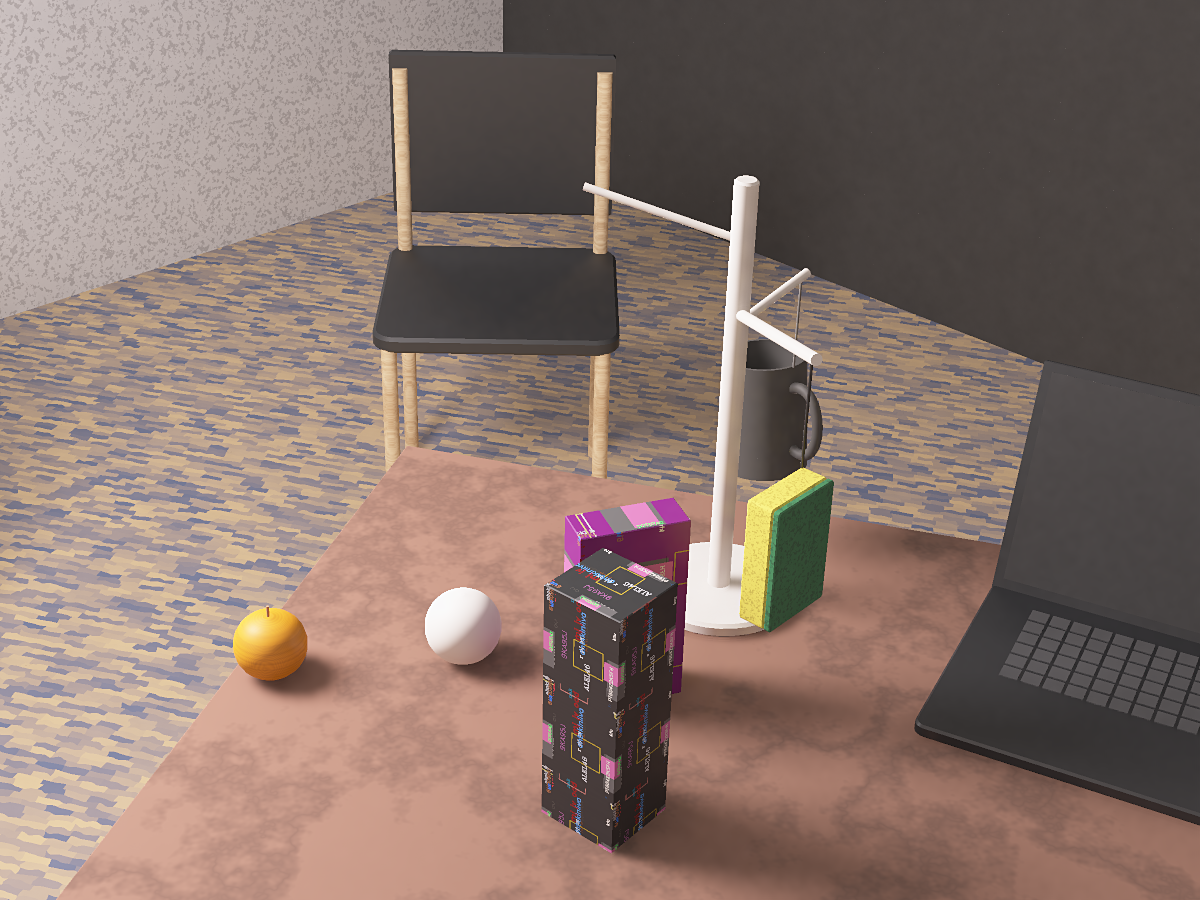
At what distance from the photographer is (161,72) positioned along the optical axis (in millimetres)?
4261

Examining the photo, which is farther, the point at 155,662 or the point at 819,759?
the point at 155,662

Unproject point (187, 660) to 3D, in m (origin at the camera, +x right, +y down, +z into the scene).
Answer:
(-0.710, 0.362, 3.056)

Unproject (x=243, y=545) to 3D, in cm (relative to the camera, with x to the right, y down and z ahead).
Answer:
(-67.7, 18.1, 337.3)

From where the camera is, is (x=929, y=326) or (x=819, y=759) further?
(x=929, y=326)

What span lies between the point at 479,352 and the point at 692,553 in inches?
59.12

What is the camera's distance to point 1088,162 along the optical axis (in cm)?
385.6

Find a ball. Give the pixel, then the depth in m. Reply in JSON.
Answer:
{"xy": [463, 626], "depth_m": 1.511}

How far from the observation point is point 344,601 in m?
1.630

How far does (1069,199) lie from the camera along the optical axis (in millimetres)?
3921

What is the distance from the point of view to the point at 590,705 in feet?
4.260

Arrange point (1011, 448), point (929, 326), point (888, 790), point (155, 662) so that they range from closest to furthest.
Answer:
point (888, 790), point (155, 662), point (1011, 448), point (929, 326)

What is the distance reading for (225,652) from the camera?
121.21 inches

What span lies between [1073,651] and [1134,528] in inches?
5.01

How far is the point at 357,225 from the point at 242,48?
568mm

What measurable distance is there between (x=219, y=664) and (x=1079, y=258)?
6.893ft

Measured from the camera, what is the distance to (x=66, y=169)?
417.1 centimetres

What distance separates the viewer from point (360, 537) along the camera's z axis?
1.724 meters

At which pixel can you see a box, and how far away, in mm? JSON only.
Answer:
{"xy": [607, 696], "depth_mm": 1282}
